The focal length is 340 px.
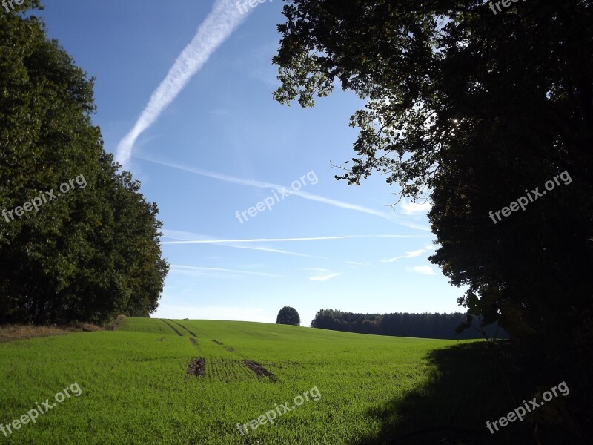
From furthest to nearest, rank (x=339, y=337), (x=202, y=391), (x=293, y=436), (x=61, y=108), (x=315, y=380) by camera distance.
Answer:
(x=339, y=337)
(x=61, y=108)
(x=315, y=380)
(x=202, y=391)
(x=293, y=436)

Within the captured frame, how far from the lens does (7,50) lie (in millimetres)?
18312

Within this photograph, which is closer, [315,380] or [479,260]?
[315,380]

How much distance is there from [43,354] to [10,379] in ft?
25.7

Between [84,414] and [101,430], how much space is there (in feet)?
5.09

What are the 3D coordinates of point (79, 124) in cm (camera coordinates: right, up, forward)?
(-1958, 887, 3077)

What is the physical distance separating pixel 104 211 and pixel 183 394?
30.0 m

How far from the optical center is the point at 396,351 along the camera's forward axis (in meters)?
28.8

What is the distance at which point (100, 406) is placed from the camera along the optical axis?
34.3ft

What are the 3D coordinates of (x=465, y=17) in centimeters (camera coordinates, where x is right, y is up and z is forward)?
(497, 601, 999)

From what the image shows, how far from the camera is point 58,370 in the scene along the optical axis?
15320 mm

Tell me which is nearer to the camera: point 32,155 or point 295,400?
point 295,400

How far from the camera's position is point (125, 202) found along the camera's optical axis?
142 ft

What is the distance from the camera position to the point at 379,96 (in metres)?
12.2

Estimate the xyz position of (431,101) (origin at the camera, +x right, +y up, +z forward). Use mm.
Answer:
(4229, 3809, 10711)

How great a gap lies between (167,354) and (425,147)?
2121cm

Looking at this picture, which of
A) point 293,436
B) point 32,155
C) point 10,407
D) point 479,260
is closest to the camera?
point 293,436

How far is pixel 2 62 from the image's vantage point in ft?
59.3

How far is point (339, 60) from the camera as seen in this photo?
10.5 metres

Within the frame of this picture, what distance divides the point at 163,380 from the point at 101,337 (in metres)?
21.4

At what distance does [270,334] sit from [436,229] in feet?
155

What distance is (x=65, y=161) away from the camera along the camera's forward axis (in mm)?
25844
